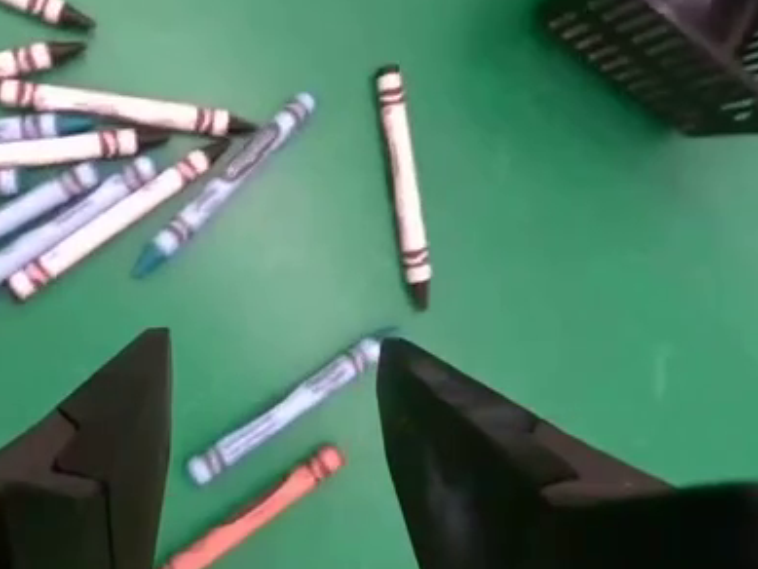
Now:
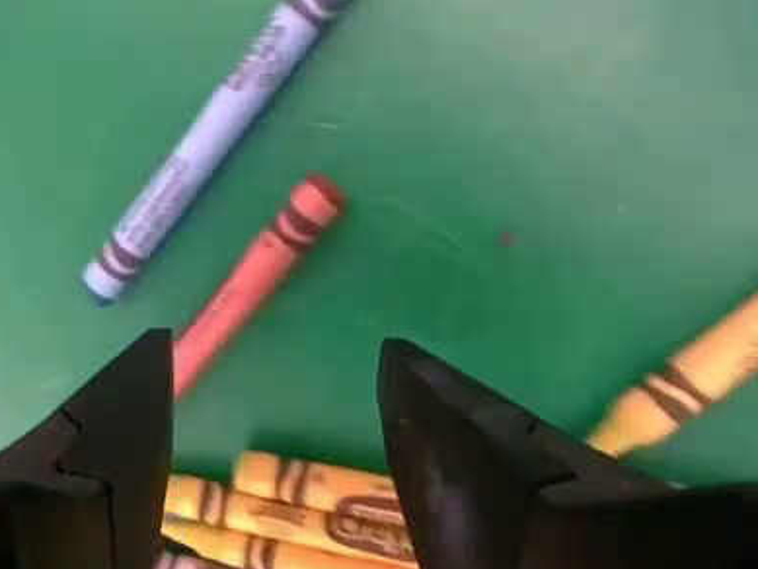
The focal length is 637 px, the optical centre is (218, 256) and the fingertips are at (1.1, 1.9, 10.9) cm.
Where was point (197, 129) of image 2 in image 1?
[285, 405]
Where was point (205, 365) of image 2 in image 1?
[250, 535]
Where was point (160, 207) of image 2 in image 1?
[253, 440]
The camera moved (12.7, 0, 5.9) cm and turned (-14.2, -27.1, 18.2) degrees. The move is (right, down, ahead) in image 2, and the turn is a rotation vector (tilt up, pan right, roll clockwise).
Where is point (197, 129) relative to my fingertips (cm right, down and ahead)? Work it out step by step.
Match in image 1: (285, 405)
Lens distortion: small
With the camera's turn undone = (285, 405) rotated by (14.2, 27.1, -18.2) degrees = (651, 170)
Shift in x = 651 - 197 = 454 px
Pixels from centre = 651 - 218 = 433 px
Depth = (focal length * move right - pixels from centre * move ahead) / shift = (637 * 12.7 - 433 * 5.9) / 454 = (8089.9 - 2554.7) / 454 = 5535.2 / 454 = 12.2 cm
Right of the camera = (x - centre x) * depth / focal length = (197 - 218) * 12.2 / 637 = -0.4 cm
Down from the camera = (y - centre y) * depth / focal length = (129 - 256) * 12.2 / 637 = -2.4 cm
Offset = (right, down, depth) - fingertips = (-0.4, -2.4, 12.2) - (1.1, 1.9, 10.9) = (-1.5, -4.3, 1.3) cm
Between the fingers? no
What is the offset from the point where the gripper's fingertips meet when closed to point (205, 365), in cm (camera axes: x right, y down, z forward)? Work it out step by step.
Match in image 1: (250, 535)
Lens distortion: small
With the camera's turn undone = (250, 535) rotated by (14.2, 27.1, -18.2) degrees = (641, 317)
Shift in x = 641 - 205 = 436 px
Pixels from centre = 641 - 218 = 423 px
Depth = (focal length * move right - pixels from centre * move ahead) / shift = (637 * 12.7 - 423 * 5.9) / 436 = (8089.9 - 2495.7) / 436 = 5594.2 / 436 = 12.8 cm
Right of the camera = (x - centre x) * depth / focal length = (205 - 218) * 12.8 / 637 = -0.3 cm
Down from the camera = (y - centre y) * depth / focal length = (365 - 256) * 12.8 / 637 = 2.2 cm
Offset = (right, down, depth) - fingertips = (-0.3, 2.2, 12.8) - (1.1, 1.9, 10.9) = (-1.4, 0.3, 1.9) cm
Between the fingers? no
